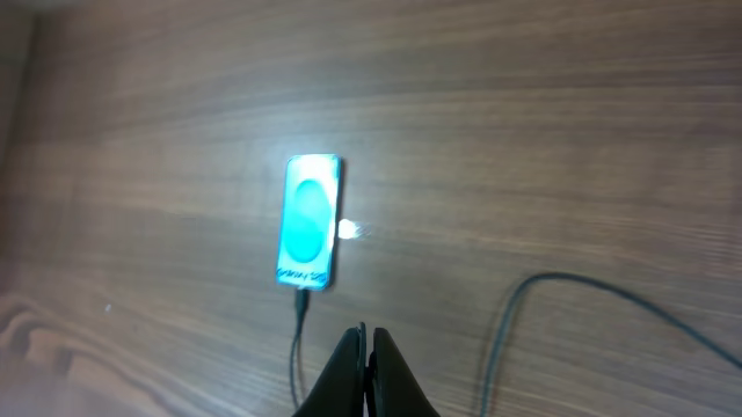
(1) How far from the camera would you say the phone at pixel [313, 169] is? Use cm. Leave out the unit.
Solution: 42.5
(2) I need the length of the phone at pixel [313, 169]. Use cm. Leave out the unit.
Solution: 14.9
